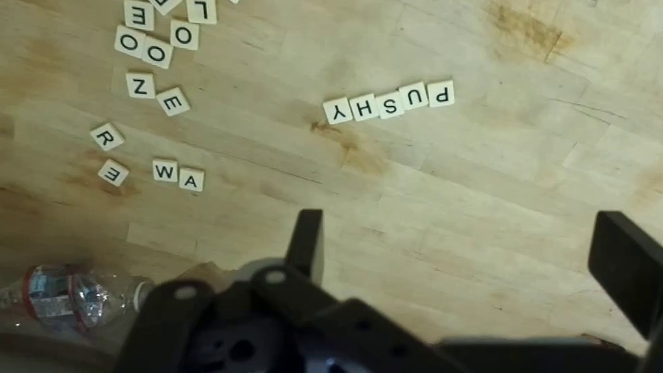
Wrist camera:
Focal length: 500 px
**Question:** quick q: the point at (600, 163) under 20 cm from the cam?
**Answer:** No

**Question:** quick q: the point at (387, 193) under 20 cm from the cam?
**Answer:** No

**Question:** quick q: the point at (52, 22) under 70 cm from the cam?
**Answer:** Yes

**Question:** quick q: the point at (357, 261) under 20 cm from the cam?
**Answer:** No

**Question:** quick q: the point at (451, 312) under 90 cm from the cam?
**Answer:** Yes

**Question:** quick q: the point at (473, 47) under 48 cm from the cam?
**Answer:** Yes

